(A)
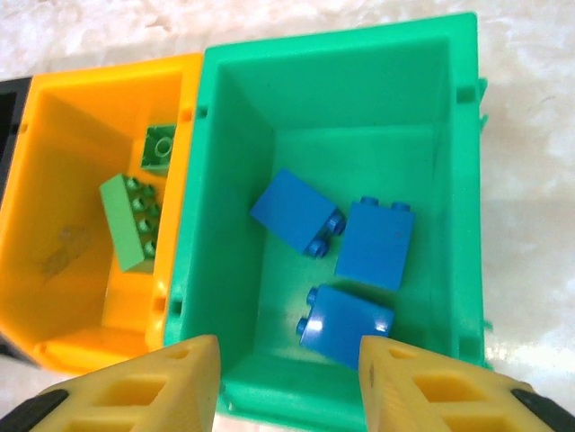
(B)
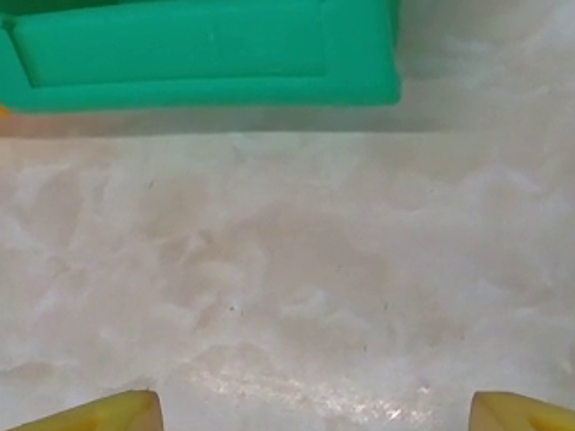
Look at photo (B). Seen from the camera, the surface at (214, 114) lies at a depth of 8 inches.
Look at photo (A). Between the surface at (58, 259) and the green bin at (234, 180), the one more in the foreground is the green bin at (234, 180).
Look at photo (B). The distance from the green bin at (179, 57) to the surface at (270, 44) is 1 inch.
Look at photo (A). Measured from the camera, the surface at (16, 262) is 8 inches away.
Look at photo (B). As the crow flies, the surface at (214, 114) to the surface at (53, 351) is 3 inches.
